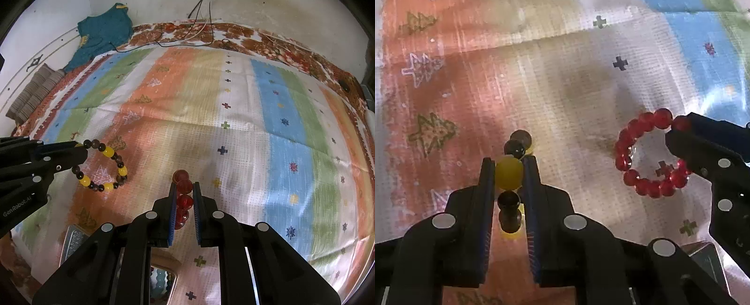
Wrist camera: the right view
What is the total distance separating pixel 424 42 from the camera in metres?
0.244

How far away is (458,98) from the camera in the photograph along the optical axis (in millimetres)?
237

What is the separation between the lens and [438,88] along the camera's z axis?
0.235 metres

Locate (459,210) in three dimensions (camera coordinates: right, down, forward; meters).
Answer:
(-0.032, 0.019, 0.087)

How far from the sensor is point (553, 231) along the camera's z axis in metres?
0.083

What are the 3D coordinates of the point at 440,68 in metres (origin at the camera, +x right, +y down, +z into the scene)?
(-0.112, -0.076, 0.241)

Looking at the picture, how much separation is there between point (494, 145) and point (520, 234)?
0.075m

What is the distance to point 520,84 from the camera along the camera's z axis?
0.254m

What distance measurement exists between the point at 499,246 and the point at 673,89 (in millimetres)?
224

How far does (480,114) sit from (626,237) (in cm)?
16.3

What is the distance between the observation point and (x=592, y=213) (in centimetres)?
23.6

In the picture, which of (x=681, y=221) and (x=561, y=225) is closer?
(x=561, y=225)

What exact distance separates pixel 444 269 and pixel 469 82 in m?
0.207

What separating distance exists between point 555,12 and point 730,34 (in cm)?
26.2

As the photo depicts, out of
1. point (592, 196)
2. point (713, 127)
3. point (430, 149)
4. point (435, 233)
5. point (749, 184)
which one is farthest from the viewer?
point (592, 196)

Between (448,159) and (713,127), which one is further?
(448,159)

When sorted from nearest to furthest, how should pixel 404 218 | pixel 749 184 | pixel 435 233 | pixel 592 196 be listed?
pixel 435 233 → pixel 749 184 → pixel 404 218 → pixel 592 196

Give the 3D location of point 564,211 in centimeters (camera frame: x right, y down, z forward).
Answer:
(0.1, 1.9, 9.2)

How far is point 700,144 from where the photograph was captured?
0.149 metres

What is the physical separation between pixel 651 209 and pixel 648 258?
18.3 centimetres

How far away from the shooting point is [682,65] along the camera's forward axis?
0.298 metres

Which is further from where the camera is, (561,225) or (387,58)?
(387,58)

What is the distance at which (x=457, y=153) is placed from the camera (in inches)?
8.83
